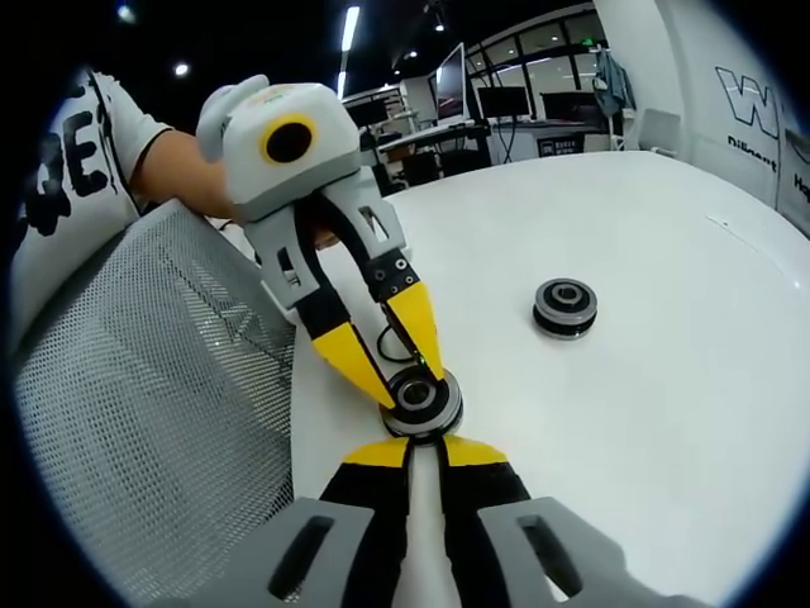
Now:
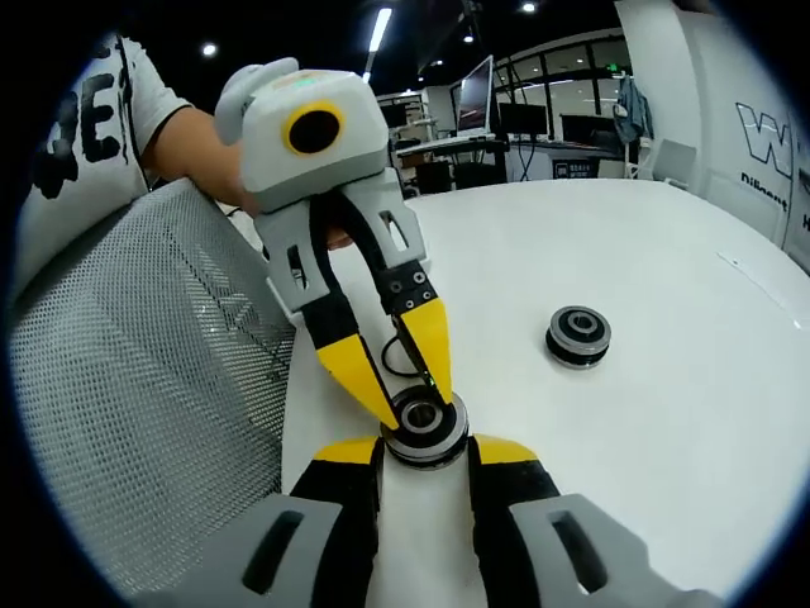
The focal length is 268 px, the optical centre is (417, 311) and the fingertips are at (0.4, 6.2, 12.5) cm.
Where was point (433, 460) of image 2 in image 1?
[429, 435]
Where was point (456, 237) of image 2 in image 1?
[441, 224]
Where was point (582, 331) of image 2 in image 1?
[567, 302]
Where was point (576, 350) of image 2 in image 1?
[562, 320]
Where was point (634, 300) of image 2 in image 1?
[621, 268]
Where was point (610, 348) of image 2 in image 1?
[598, 316]
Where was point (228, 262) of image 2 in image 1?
[225, 275]
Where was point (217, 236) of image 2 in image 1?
[211, 250]
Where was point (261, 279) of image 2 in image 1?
[257, 284]
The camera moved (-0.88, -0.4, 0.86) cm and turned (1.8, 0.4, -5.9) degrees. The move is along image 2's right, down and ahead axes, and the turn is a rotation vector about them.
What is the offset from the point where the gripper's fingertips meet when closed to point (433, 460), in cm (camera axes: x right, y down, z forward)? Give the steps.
In image 1: (429, 435)
Lens distortion: too large to triangulate
Depth by eye ≈ 10.7 cm
Right of the camera ≈ 0.7 cm
Down from the camera ≈ 6.7 cm
From the fingertips = (right, down, depth) − fingertips = (0.7, 6.7, 10.7) − (0.4, 6.2, 12.5) = (0.3, 0.5, -1.8) cm
Would closing now pinch that exact spot? yes
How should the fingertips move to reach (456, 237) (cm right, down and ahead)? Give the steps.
In image 1: (441, 224)
Lens distortion: small
Without the rotation = (441, 224) rotated by (-1.8, -0.4, 5.9) degrees = (447, 236)
Parallax in x = 447 − 456 = -9 px, too small to triangulate
Depth by eye ≈ 32.3 cm
Right of the camera ≈ 4.9 cm
Down from the camera ≈ -9.2 cm
From the fingertips = (right, down, depth) − fingertips = (4.9, -9.2, 32.3) − (0.4, 6.2, 12.5) = (4.5, -15.4, 19.8) cm
Would closing now pinch that exact spot? no
